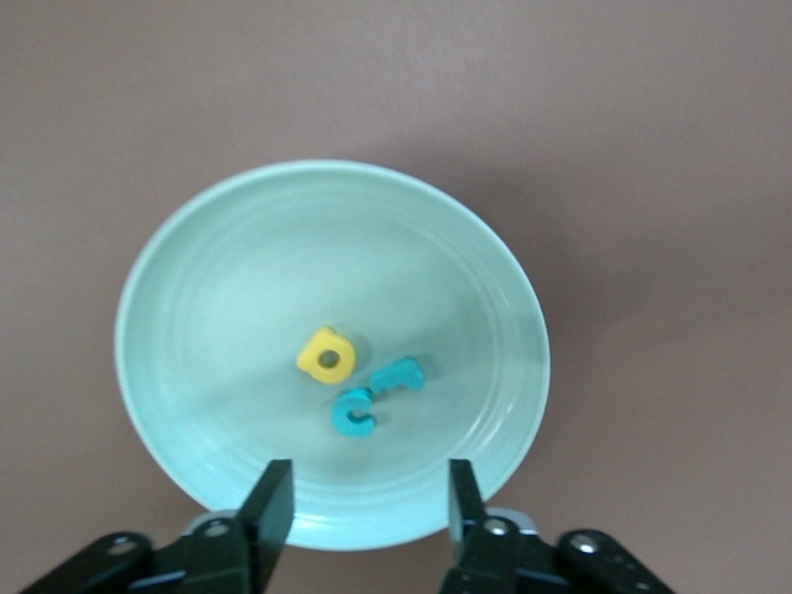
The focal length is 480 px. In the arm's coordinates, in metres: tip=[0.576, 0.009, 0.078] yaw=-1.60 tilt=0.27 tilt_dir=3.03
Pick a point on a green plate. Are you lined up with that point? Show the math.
Green plate: at (248, 260)
Going straight down, the gripper lands at: (381, 375)
Error right in the picture ≈ -0.060 m
Error up in the picture ≈ 0.057 m
Picture right, in the arm's axes = (cos(yaw), sin(yaw)) = (cos(-1.60), sin(-1.60)) = (-0.029, -1.000)
Picture up, in the arm's axes = (-sin(yaw), cos(yaw)) = (1.000, -0.029)
Move = error right · picture right + error up · picture up = -0.060 · (-0.029, -1.000) + 0.057 · (1.000, -0.029) = (0.059, 0.058) m
Goal = tip + move = (0.576, 0.009) + (0.059, 0.058) = (0.635, 0.067) m
Length of the move = √(0.059² + 0.058²) = 0.083 m
Lined up (within 0.02 m)? 0.083 ≥ 0.02, so no
